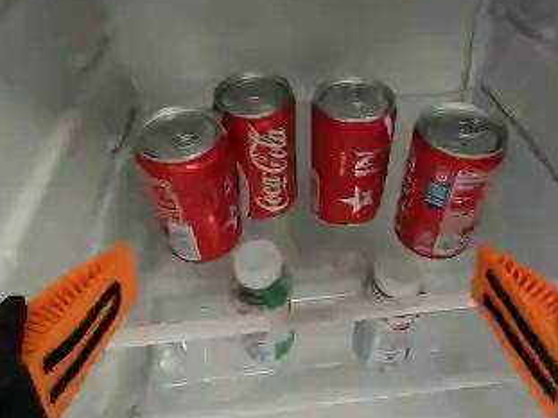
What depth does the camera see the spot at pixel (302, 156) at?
The distance between the lens and the spot at pixel (302, 156) is 336mm.
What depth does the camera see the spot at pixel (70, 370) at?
The distance between the lens and the spot at pixel (70, 370) is 141mm.
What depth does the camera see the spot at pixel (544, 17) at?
The distance between the lens and the spot at pixel (544, 17) is 343mm.
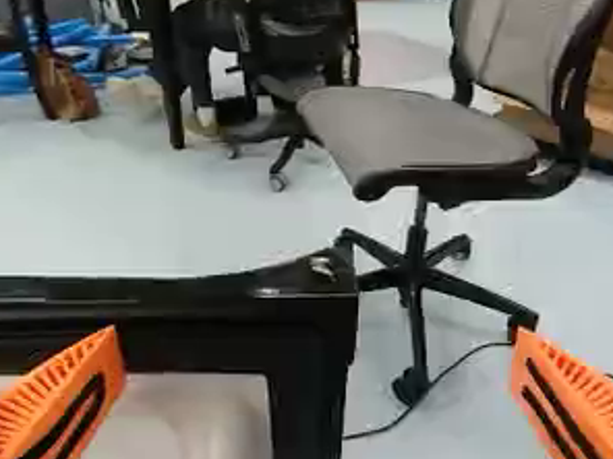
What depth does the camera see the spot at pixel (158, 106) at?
The distance between the lens and the spot at pixel (158, 106) is 2794mm.
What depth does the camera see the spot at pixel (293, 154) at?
The distance between the lens and the spot at pixel (293, 154) is 2313mm.
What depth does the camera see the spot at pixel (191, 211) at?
The distance between the lens and the spot at pixel (191, 211) is 1868mm.
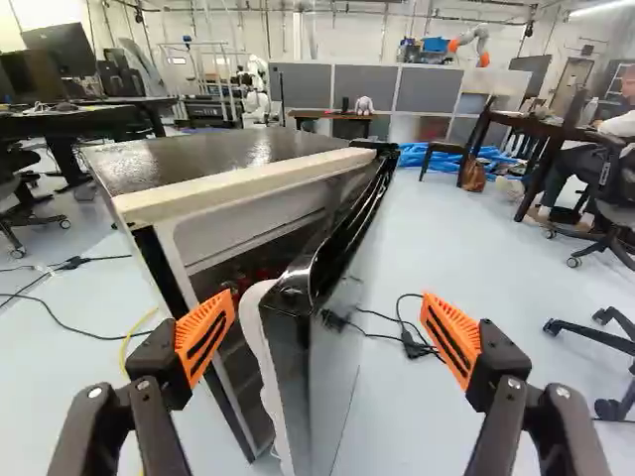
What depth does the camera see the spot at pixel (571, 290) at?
The distance between the lens and the spot at pixel (571, 290) is 1363mm.
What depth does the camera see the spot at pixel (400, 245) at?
The distance between the lens and the spot at pixel (400, 245) is 1718mm.
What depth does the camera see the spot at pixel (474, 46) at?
The distance between the lens and the spot at pixel (474, 46) is 3166mm.
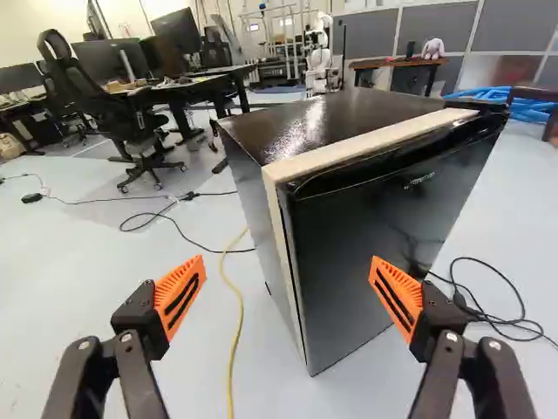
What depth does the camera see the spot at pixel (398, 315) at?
The distance between the lens and the spot at pixel (398, 315) is 136mm.
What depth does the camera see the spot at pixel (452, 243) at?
The distance between the lens and the spot at pixel (452, 243) is 1160mm.
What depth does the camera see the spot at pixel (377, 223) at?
The distance between the lens and the spot at pixel (377, 223) is 365mm.
